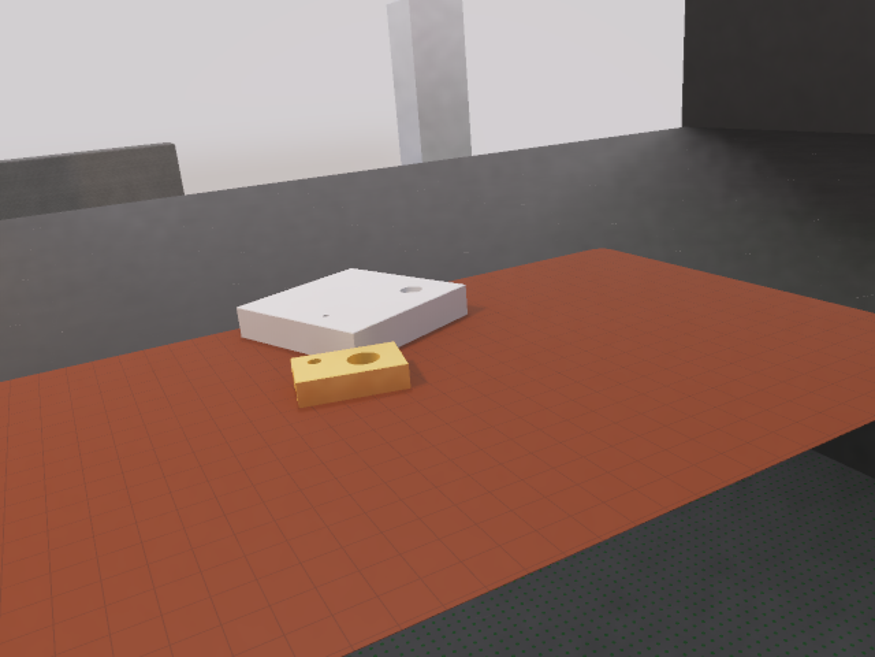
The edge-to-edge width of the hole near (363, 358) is 19 millimeters.
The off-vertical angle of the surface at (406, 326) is 0°.
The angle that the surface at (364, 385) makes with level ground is 90°.
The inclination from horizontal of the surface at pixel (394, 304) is 0°.
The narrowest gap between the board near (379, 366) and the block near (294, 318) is 7 millimeters.
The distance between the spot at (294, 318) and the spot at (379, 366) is 99 millimeters.
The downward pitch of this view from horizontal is 19°.
